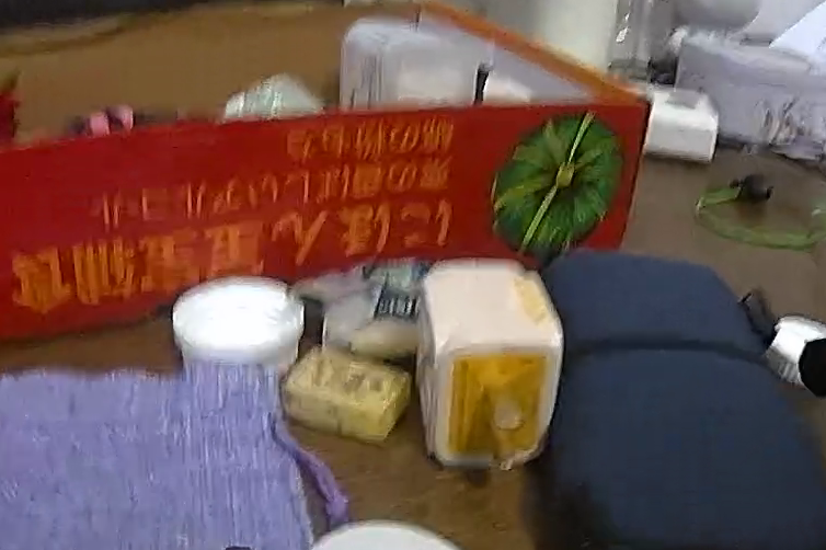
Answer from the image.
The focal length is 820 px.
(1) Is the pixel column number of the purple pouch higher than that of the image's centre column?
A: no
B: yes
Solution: A
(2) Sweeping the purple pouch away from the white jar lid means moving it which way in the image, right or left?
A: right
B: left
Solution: B
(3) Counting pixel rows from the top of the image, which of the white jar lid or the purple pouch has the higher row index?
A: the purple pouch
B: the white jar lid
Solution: A
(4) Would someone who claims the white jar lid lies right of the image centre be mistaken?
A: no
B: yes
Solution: B
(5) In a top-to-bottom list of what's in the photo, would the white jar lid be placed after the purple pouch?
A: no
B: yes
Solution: A
